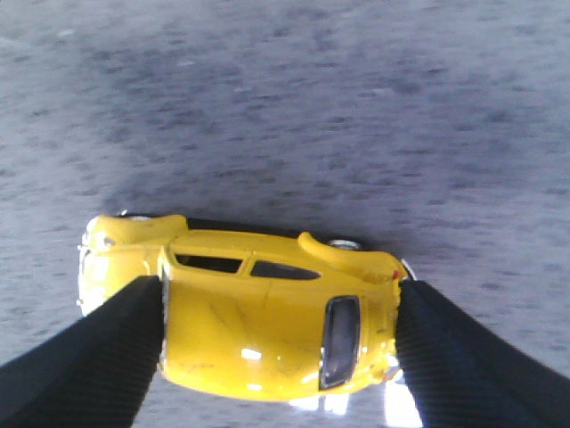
Q1. Need to know if the point at (218,370) is further from the camera than the point at (191,203).
A1. nope

Q2. For the point at (183,177) and the point at (279,366), whose distance to the camera is larger?
A2. Of the point at (183,177) and the point at (279,366), the camera is farther from the point at (183,177).

Q3. Work out how far the point at (562,105) is from the camera's viewpoint. Roughly is fine.
A3. The point at (562,105) has a depth from the camera of 0.12 metres.

Q4. From the camera, how far is the point at (183,265)? Roughly is fine.
A4. The z-distance from the camera to the point at (183,265) is 0.11 metres.

Q5. How far back from the lens is the point at (535,127)? Roughly is fine.
A5. In this image, the depth of the point at (535,127) is roughly 0.13 metres.

